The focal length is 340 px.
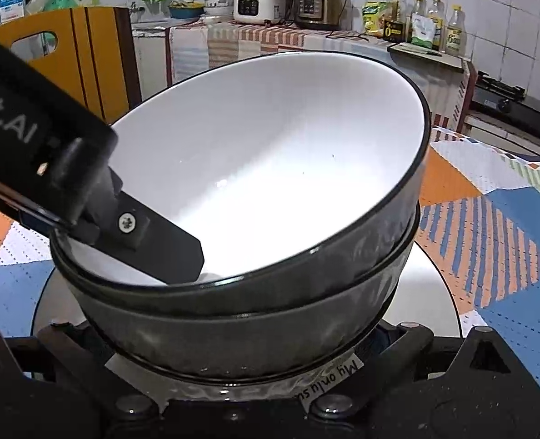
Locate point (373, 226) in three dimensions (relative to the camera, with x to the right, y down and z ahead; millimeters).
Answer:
(21, 1, 67)

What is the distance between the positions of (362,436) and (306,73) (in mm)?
133

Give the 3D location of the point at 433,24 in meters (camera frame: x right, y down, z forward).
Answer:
(0.745, -0.858, 1.194)

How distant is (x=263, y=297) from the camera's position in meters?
0.06

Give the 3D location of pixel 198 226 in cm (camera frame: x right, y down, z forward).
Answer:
(-3.1, 0.3, 14.6)

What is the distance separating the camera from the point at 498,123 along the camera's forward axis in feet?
3.31

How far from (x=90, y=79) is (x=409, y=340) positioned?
2.255ft

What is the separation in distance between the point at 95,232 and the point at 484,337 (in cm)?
11.0

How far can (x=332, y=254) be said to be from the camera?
0.209ft

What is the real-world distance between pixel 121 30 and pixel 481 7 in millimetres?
1475

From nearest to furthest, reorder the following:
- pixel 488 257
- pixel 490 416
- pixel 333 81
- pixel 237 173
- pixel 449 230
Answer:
pixel 490 416
pixel 333 81
pixel 237 173
pixel 488 257
pixel 449 230

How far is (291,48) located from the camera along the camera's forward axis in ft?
4.11

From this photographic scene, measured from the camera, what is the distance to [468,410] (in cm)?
4.7

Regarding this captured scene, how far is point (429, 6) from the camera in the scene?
119.9 centimetres

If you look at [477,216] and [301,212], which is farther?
[477,216]

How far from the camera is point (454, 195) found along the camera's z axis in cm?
33.7

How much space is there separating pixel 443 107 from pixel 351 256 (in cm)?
124.9

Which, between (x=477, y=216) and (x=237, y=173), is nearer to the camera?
(x=237, y=173)

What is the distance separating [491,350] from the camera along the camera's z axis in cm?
7.2

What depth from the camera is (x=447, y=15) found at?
3.883ft

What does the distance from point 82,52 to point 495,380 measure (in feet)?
2.36

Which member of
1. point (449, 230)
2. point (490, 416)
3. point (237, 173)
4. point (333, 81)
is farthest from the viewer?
point (449, 230)

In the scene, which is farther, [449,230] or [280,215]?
[449,230]
